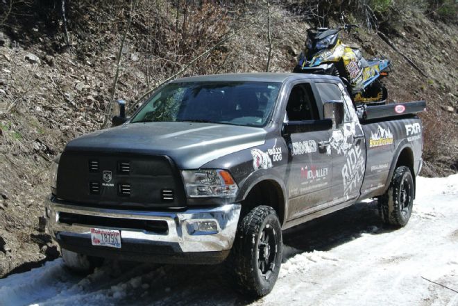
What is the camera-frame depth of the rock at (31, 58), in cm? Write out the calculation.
Edge pixels: (25, 55), (40, 62)
Physical span across the view ≈ 27.1 cm
Apparent span = sqrt((40 - 25)^2 + (62 - 55)^2) = 17 px
Focal length ≈ 590 px
Depth = focal length * physical span / apparent span = 590 * 27.1 / 17 = 940.5 cm
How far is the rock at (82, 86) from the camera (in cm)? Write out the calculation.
Edge pixels: (74, 86), (90, 86)
Physical span across the view ≈ 25.0 cm
Apparent span = 90 - 74 = 16 px
Depth = focal length * physical span / apparent span = 590 * 25.0 / 16 = 921.9 cm
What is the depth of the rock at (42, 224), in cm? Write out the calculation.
Edge pixels: (41, 216), (42, 232)
Physical span across the view ≈ 18.2 cm
Apparent span = sqrt((42 - 41)^2 + (232 - 216)^2) = 16 px
Depth = focal length * physical span / apparent span = 590 * 18.2 / 16 = 671.1 cm
